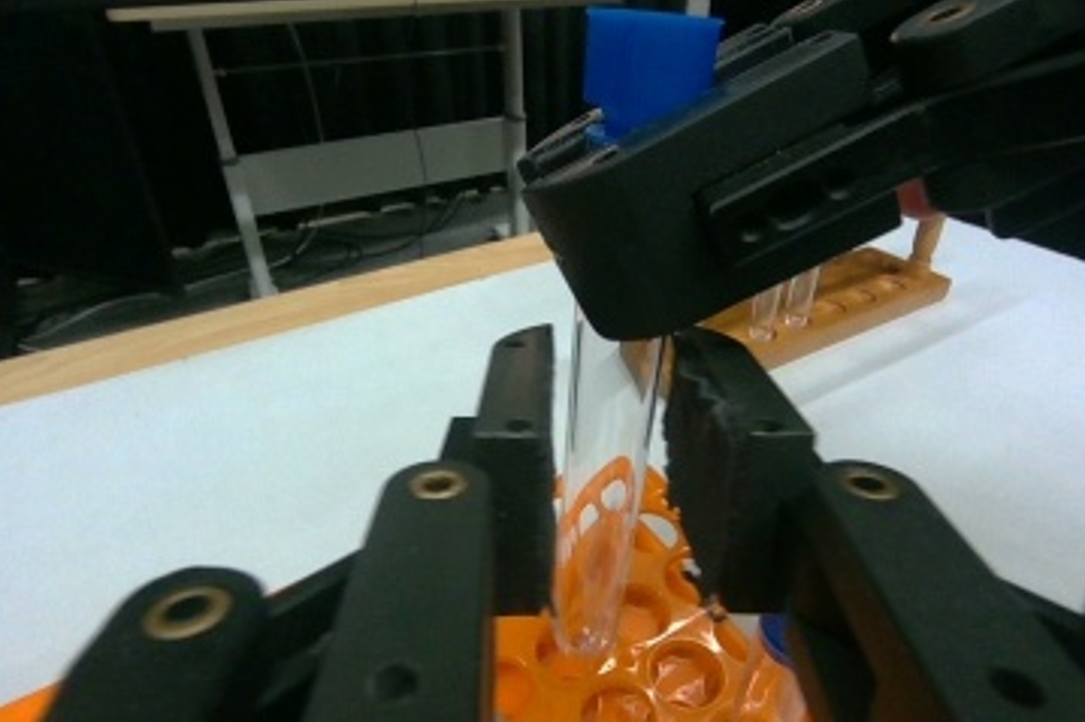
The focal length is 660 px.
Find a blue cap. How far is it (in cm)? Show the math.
Position in the image: (654, 49)
Edges: (588, 73), (711, 79)
Apparent size = √((711 - 588)² + (79 - 73)²) = 123 px
Physical size ≈ 1.5 cm
Depth = focal length · physical size / apparent size = 660 · 1.5 / 123 = 8.0 cm
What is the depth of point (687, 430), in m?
0.08
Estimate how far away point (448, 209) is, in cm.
230.8
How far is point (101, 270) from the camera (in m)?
1.60
